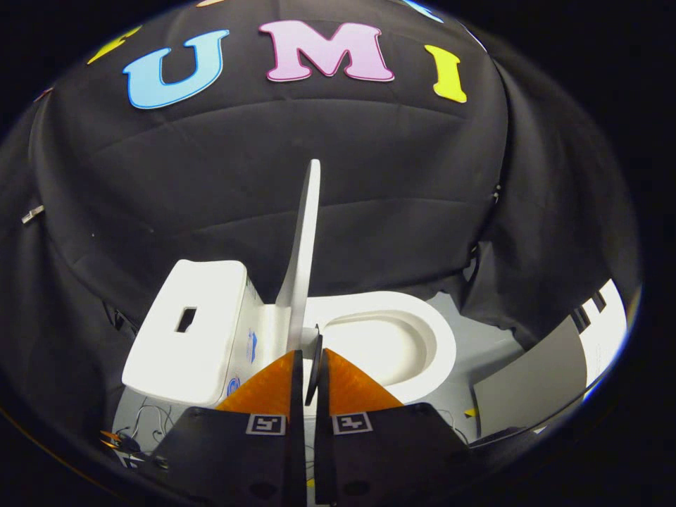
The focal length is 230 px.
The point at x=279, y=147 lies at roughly 52.3 cm from the camera.
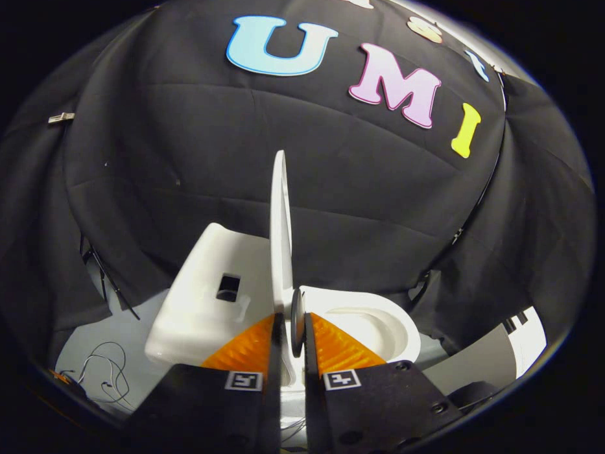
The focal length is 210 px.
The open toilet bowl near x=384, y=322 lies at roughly 61.1 cm from the camera.
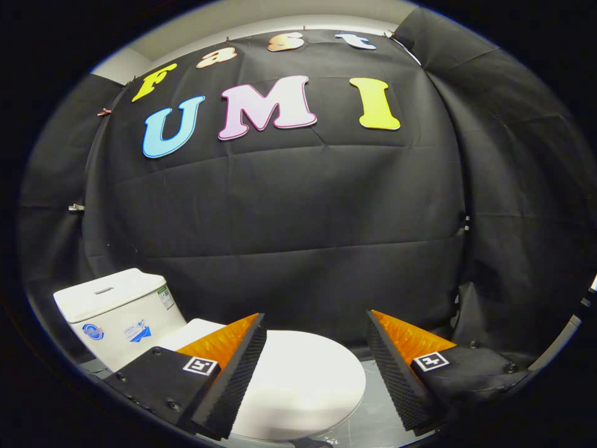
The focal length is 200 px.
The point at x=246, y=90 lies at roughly 59.1 cm from the camera.
